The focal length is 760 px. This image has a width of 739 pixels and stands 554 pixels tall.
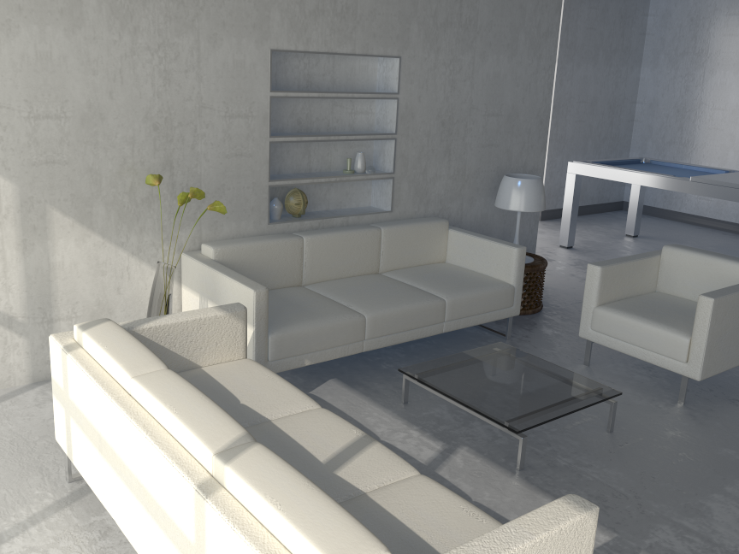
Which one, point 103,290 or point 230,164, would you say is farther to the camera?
point 230,164

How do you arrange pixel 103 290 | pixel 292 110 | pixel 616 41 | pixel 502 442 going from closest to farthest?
pixel 502 442 < pixel 103 290 < pixel 292 110 < pixel 616 41

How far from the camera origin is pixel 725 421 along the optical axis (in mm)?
3756

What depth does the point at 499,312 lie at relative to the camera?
15.1 ft

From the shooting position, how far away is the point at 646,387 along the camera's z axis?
4.11 meters

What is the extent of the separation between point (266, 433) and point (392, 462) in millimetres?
458

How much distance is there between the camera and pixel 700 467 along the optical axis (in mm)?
3309

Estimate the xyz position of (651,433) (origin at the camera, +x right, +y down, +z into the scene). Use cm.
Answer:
(133, 74, 360)

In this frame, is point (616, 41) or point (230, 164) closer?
point (230, 164)

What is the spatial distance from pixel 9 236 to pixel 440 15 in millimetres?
2891

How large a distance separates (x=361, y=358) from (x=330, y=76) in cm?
175

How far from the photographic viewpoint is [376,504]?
87.9 inches

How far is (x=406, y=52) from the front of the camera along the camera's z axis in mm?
4720

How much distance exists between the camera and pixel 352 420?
3579mm

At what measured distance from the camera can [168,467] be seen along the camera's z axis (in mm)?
2014

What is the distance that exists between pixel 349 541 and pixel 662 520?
1.78 m

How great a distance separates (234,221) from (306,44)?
1.08m

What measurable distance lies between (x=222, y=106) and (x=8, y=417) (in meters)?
1.87

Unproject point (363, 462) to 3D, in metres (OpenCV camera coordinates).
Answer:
(-0.02, 0.60, 2.47)

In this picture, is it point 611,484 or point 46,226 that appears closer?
point 611,484

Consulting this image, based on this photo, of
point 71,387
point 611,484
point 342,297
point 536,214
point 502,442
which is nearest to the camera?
point 71,387

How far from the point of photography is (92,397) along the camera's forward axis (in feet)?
8.15

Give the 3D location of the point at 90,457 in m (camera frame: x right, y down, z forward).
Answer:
(-0.95, 0.62, 2.60)
